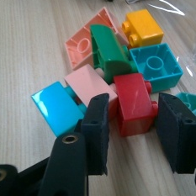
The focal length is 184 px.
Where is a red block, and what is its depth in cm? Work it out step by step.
Location: (134, 104)
Edges: (119, 105), (153, 101)
Span in pixels = √((153 - 119)² + (105 - 101)²) = 34 px
True span ≈ 1.8 cm
Distance = focal length × true span / span in pixels = 184 × 1.8 / 34 = 9.7 cm
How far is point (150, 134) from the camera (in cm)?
13.3
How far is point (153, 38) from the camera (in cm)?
14.0
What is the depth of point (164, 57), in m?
0.145
